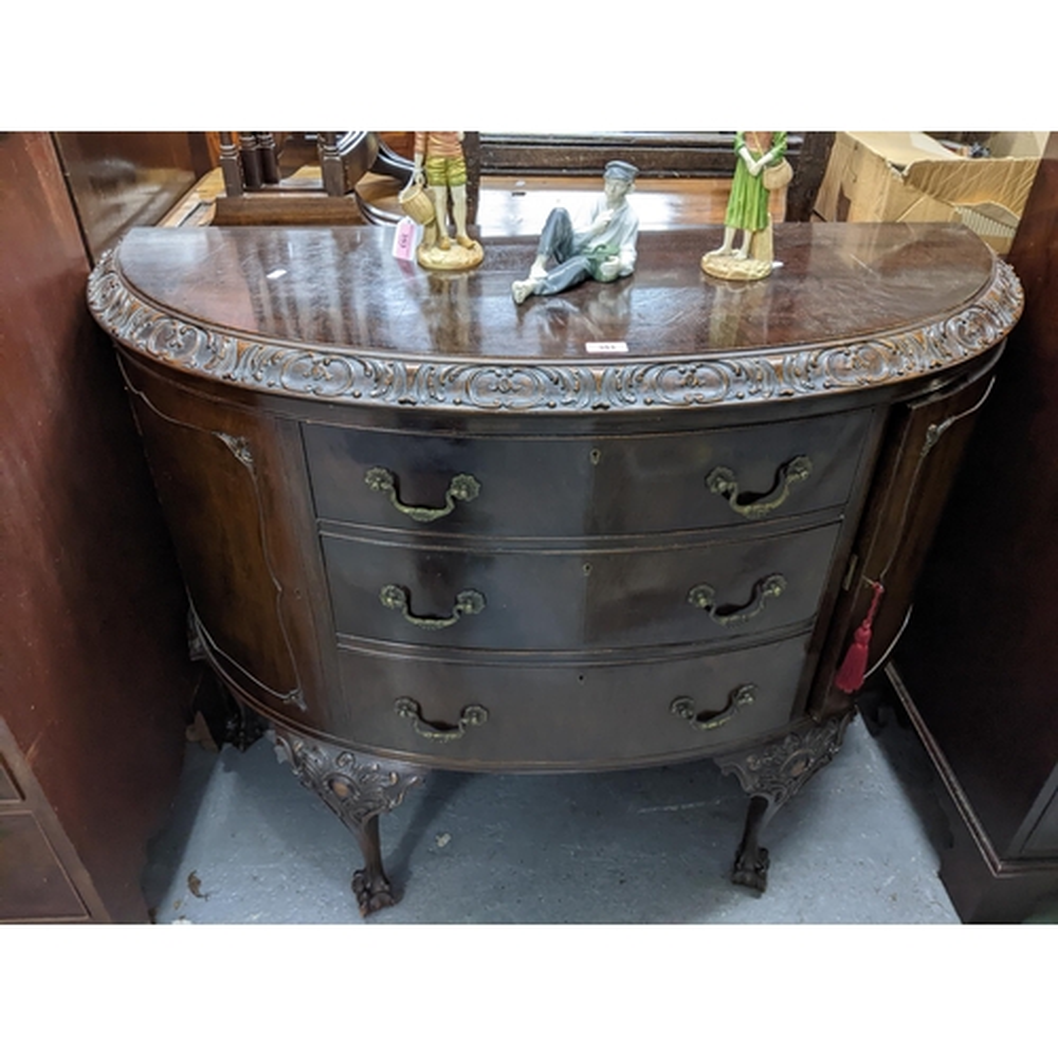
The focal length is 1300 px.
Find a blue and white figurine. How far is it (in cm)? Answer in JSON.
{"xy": [587, 240], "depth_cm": 165.3}
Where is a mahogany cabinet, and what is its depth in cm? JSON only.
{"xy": [546, 491], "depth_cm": 153.6}
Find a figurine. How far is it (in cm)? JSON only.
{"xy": [750, 208], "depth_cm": 164.0}
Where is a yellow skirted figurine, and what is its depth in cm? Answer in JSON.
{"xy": [439, 193], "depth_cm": 163.3}
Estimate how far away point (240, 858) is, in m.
2.124
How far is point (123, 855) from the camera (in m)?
1.897
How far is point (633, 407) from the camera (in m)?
1.454
